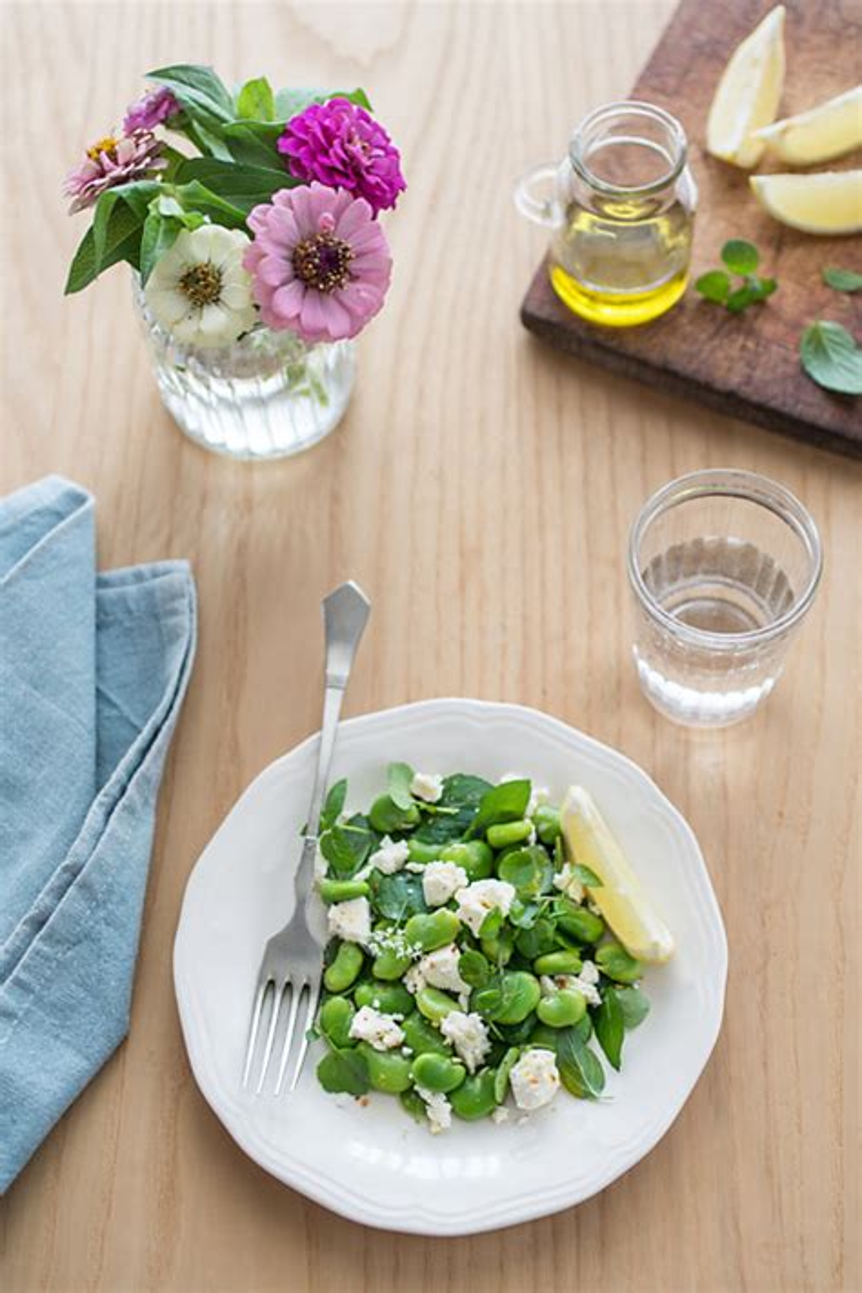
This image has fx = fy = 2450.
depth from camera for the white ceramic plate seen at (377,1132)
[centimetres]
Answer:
It's 91.9 centimetres away.
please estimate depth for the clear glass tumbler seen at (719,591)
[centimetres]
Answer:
About 100.8 centimetres from the camera.
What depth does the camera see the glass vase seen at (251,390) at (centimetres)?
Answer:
Somewhere near 100.1 centimetres.
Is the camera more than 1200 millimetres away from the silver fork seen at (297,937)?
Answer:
No
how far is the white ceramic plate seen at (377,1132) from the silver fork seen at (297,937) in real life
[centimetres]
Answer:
Looks like 8.0 centimetres.
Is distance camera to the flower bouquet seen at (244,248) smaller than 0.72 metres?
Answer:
No
